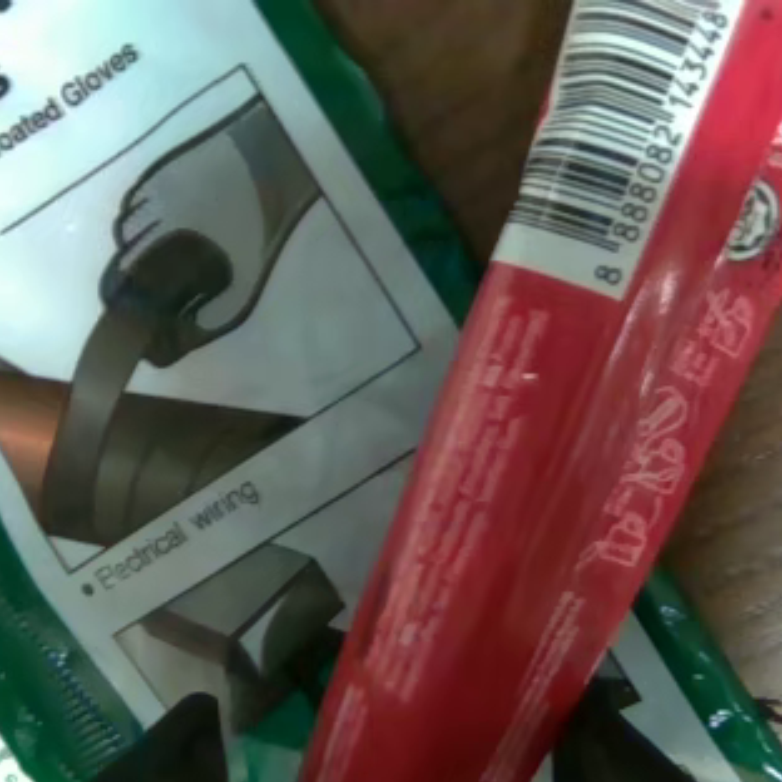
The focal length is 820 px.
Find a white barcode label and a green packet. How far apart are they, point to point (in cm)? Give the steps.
White barcode label: at (642, 53), depth ≈ 7.0 cm
Green packet: at (23, 266), depth ≈ 9.5 cm
Offset across the image ≈ 6.6 cm
Depth offset = 9.5 − 7.0 = 2.5 cm
Straight-line distance = √(offset across the image² + depth offset²) = √(6.6² + 2.5²) = 7.1 cm
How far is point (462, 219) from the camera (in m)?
0.092
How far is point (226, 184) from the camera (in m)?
0.090
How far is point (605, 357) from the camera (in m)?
0.072
